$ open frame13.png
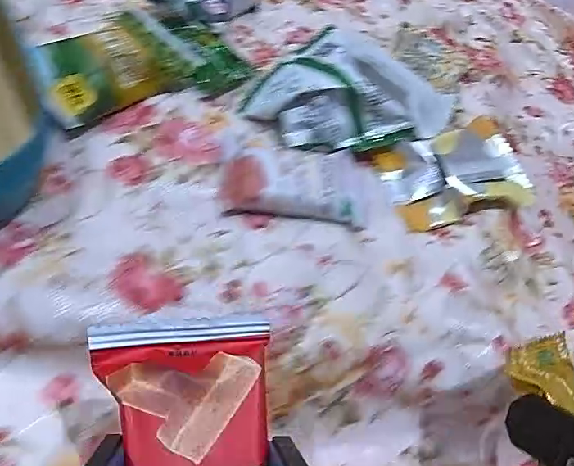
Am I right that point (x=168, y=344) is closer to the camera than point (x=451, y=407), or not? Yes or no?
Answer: yes
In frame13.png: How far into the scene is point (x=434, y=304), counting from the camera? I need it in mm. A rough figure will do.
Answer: 242
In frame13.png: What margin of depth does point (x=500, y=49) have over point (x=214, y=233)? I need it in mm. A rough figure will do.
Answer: 166
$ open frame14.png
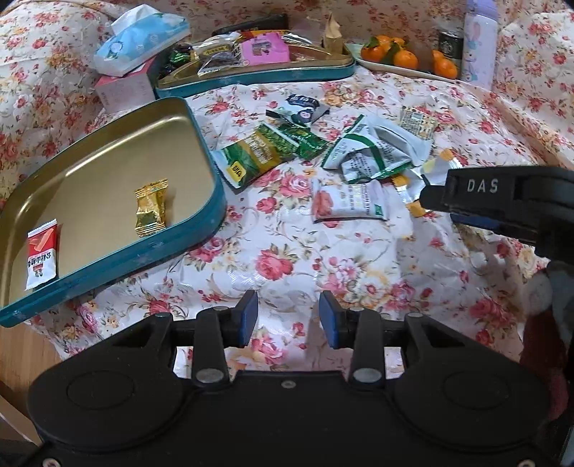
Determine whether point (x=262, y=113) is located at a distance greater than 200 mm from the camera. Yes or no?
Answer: yes
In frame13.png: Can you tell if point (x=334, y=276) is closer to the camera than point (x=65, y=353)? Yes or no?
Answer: no
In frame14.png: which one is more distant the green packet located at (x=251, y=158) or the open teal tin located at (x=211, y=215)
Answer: green packet
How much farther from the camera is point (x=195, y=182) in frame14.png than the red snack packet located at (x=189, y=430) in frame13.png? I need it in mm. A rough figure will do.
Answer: 99
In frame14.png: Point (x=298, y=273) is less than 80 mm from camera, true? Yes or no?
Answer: no
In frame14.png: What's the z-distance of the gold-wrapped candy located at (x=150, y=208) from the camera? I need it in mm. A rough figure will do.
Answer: 203
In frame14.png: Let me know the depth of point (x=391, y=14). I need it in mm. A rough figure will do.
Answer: 339
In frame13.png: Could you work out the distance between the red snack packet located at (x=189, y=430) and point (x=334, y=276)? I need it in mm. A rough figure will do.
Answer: 112
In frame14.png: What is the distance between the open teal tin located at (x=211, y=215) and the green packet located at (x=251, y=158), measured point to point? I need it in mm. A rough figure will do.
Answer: 67
